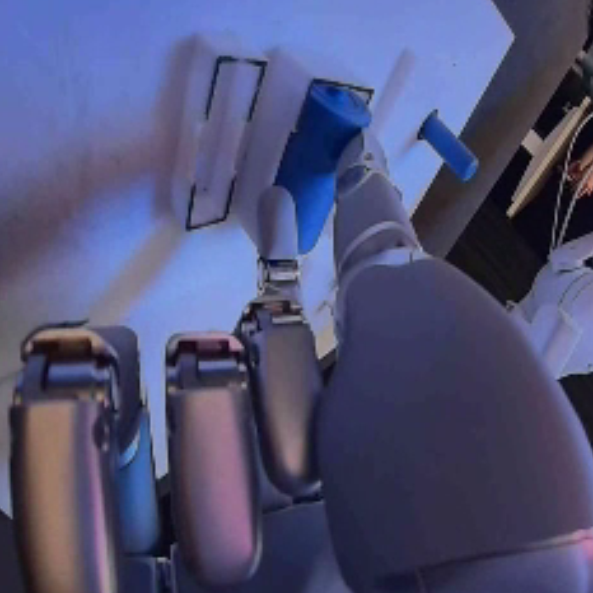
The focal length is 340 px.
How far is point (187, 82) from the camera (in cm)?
9.3
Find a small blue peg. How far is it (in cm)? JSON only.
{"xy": [449, 148], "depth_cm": 21.0}
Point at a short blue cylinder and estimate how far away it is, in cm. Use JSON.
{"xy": [319, 146], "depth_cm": 11.8}
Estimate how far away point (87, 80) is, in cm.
6.9
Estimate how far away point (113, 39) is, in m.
0.068
